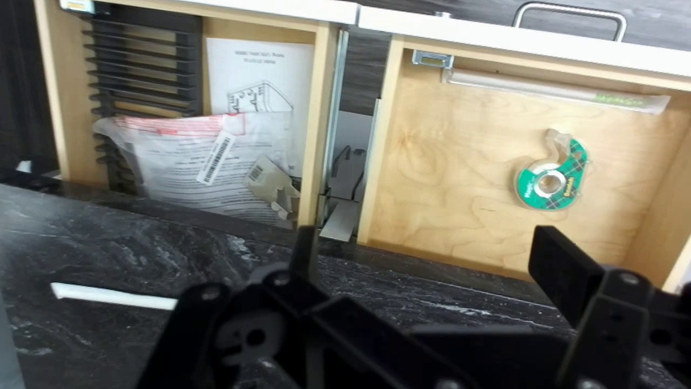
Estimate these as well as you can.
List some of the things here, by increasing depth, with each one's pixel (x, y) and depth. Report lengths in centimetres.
green tape dispenser: [554, 182]; 47.0 cm
open wooden drawer: [67, 38]; 49.5 cm
open wooden drawer: [443, 162]; 50.6 cm
white straw: [60, 290]; 50.9 cm
white paper sheet: [248, 76]; 52.2 cm
clear plastic bag: [199, 162]; 54.9 cm
torn cardboard piece: [266, 180]; 56.2 cm

